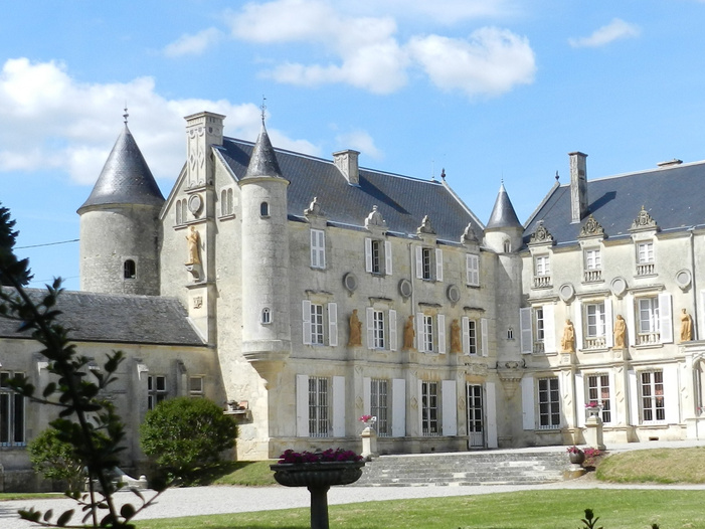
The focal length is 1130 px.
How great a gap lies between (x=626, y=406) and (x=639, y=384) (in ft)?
2.83

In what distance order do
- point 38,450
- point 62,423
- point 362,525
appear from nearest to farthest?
point 62,423 < point 362,525 < point 38,450

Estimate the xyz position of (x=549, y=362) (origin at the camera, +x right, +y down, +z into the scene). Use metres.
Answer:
(6.87, 3.42, 38.96)

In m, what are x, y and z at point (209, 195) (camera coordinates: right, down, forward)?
(-4.41, -2.12, 35.56)

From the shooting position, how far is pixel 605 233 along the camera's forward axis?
127 ft

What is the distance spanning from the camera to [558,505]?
15615 mm

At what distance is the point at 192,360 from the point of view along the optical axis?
3416cm

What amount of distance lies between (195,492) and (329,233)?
12023 mm

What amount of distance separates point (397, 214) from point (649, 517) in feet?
89.1

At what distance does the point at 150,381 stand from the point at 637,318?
16001 millimetres

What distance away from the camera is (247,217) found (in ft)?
110

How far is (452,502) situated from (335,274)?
18.8 metres

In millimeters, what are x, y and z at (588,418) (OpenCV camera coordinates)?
(7906, 5162, 37263)

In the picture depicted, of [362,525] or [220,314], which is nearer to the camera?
[362,525]

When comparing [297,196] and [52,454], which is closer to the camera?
[52,454]

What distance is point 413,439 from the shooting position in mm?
36372

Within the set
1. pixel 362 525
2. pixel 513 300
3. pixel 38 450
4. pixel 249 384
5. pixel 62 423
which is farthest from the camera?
pixel 513 300

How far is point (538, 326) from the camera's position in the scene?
39.6 metres

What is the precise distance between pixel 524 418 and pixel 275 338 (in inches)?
429

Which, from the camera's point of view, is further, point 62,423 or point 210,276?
point 210,276

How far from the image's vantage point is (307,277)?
114 ft

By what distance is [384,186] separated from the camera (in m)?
40.1

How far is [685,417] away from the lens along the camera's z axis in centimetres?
3502
